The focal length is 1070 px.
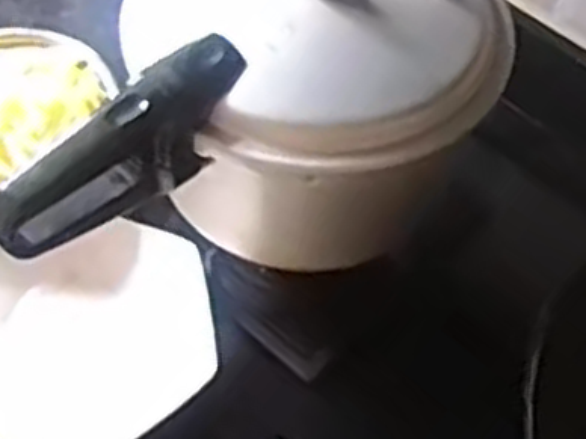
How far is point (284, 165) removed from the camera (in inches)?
26.62

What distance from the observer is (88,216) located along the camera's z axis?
0.693 m

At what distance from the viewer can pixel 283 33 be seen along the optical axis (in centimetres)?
71.9

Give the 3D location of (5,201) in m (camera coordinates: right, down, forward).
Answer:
(-0.176, -0.011, 0.650)

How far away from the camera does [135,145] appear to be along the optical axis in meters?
0.669

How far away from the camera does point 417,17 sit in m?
0.729

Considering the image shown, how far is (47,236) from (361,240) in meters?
0.240

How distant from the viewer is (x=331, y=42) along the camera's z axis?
72.1 cm

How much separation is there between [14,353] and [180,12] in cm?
30.1

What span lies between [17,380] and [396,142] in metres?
0.350

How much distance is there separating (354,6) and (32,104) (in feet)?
1.006

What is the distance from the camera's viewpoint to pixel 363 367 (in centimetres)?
82.7

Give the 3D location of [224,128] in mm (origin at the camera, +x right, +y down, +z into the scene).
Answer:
(-44, -58, 682)

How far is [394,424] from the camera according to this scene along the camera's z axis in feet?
2.637

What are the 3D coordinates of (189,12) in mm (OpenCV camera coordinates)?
(-71, -142, 727)

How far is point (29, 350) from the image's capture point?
0.837 meters
